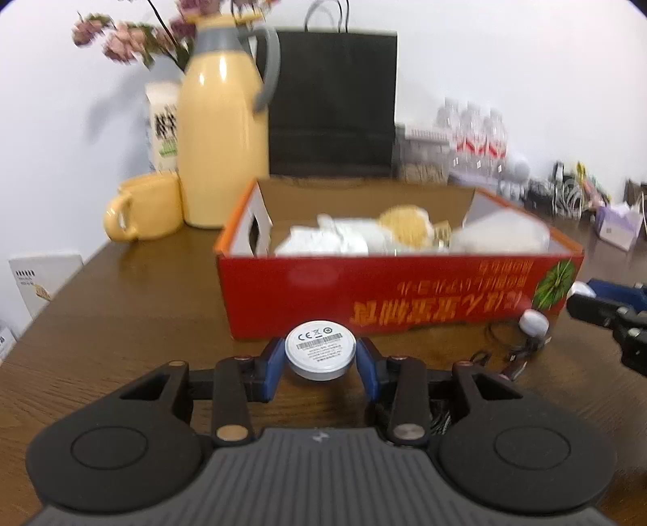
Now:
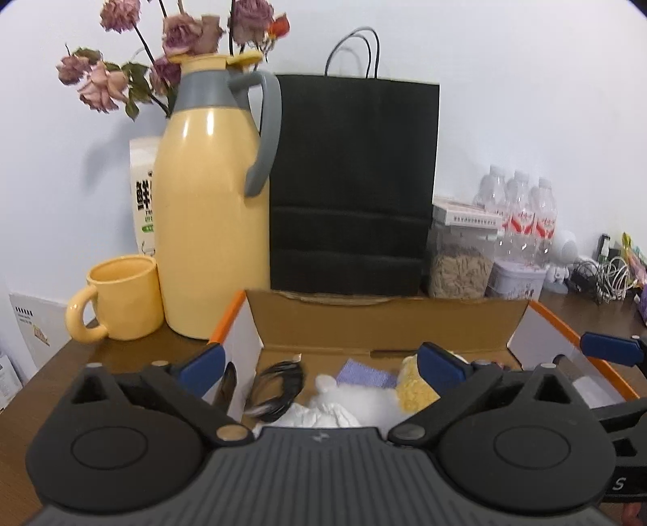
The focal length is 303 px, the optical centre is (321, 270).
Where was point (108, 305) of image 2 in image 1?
[141, 207]
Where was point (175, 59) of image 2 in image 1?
[190, 19]
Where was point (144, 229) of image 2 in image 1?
[161, 154]
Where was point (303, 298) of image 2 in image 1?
[300, 183]
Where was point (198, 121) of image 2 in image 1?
[213, 63]
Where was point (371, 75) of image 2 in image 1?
[342, 30]
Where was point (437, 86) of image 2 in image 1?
[395, 37]
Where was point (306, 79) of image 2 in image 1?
[291, 34]
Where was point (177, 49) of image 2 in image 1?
[191, 11]
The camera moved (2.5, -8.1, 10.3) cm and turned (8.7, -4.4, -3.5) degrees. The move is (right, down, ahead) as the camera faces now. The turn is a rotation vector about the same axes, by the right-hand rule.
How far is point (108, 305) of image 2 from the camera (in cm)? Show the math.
In image 1: (141, 207)
Lens distortion: too large to triangulate
Depth by eye ≈ 27.6 cm
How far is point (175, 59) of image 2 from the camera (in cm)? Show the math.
In image 1: (190, 19)
Lens distortion: too large to triangulate
Depth by eye ≈ 25.7 cm
